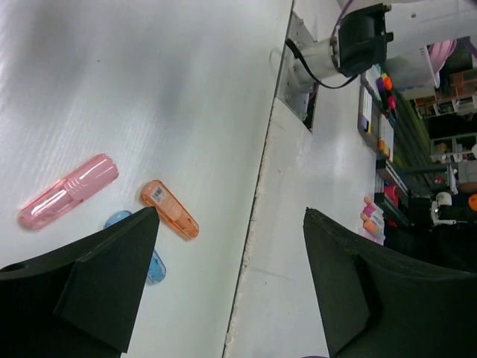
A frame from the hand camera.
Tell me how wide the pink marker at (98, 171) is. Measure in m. I'd estimate 0.024 m.
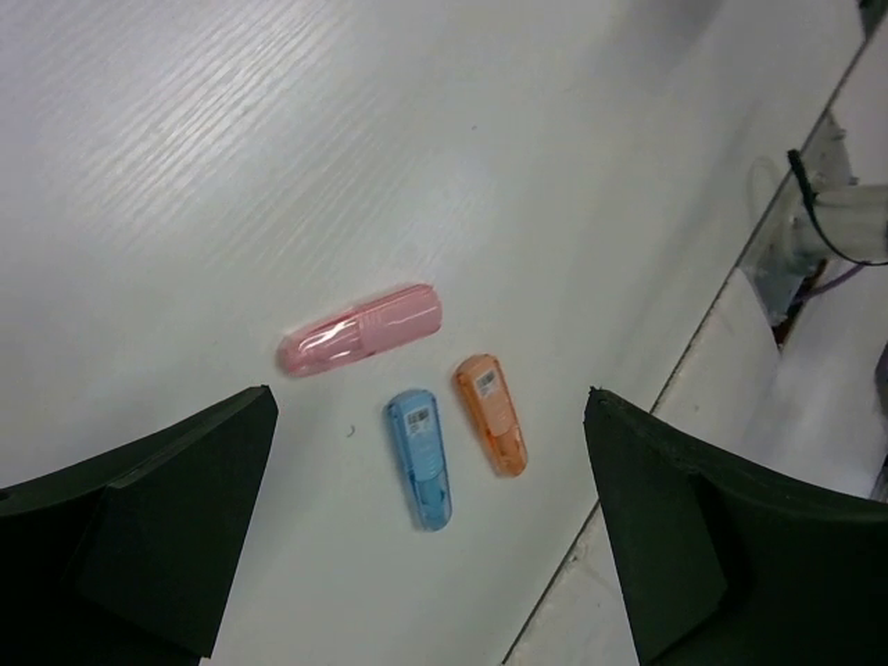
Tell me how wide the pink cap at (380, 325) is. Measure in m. I'd estimate 0.025 m.
